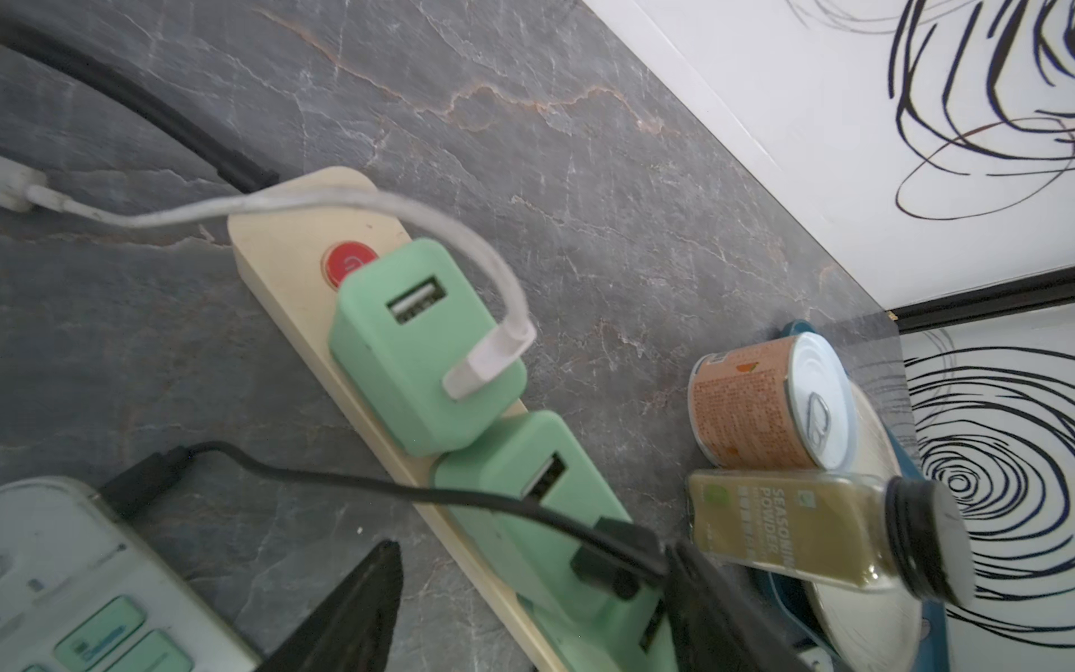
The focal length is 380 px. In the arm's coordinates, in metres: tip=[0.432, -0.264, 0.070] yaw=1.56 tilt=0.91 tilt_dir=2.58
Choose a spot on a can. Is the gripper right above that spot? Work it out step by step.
Can: at (770, 402)
Spot straight below the gripper: (457, 522)
Gap right in the picture ~ 0.158 m
Gap up in the picture ~ 0.047 m
Picture right, in the arm's axes = (cos(yaw), sin(yaw)) = (cos(1.56), sin(1.56)) = (0.011, 1.000)
Picture up, in the arm's axes = (-sin(yaw), cos(yaw)) = (-1.000, 0.011)
Move = gap right * picture right + gap up * picture up = 0.158 * (0.011, 1.000) + 0.047 * (-1.000, 0.011) = (-0.045, 0.159) m
Target = tip + move = (0.432, -0.264) + (-0.045, 0.159) = (0.387, -0.105) m
Distance to move = sqrt((-0.045)**2 + 0.159**2) = 0.165 m
Lined up (within 0.02 m)? 0.165 >= 0.02, so no
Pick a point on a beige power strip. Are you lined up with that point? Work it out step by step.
Beige power strip: at (281, 243)
Spot straight below the gripper: (457, 522)
Gap right in the picture ~ -0.065 m
Gap up in the picture ~ 0.076 m
Picture right, in the arm's axes = (cos(yaw), sin(yaw)) = (cos(1.56), sin(1.56)) = (0.011, 1.000)
Picture up, in the arm's axes = (-sin(yaw), cos(yaw)) = (-1.000, 0.011)
Move = gap right * picture right + gap up * picture up = -0.065 * (0.011, 1.000) + 0.076 * (-1.000, 0.011) = (-0.077, -0.064) m
Target = tip + move = (0.432, -0.264) + (-0.077, -0.064) = (0.355, -0.328) m
Distance to move = sqrt((-0.077)**2 + (-0.064)**2) = 0.100 m
Lined up (within 0.02 m)? 0.100 >= 0.02, so no
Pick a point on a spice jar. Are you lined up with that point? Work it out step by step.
Spice jar: at (853, 530)
Spot straight below the gripper: (457, 522)
Gap right in the picture ~ 0.143 m
Gap up in the picture ~ -0.006 m
Picture right, in the arm's axes = (cos(yaw), sin(yaw)) = (cos(1.56), sin(1.56)) = (0.011, 1.000)
Picture up, in the arm's axes = (-sin(yaw), cos(yaw)) = (-1.000, 0.011)
Move = gap right * picture right + gap up * picture up = 0.143 * (0.011, 1.000) + (-0.006) * (-1.000, 0.011) = (0.008, 0.143) m
Target = tip + move = (0.432, -0.264) + (0.008, 0.143) = (0.440, -0.121) m
Distance to move = sqrt(0.008**2 + 0.143**2) = 0.143 m
Lined up (within 0.02 m)? 0.143 >= 0.02, so no
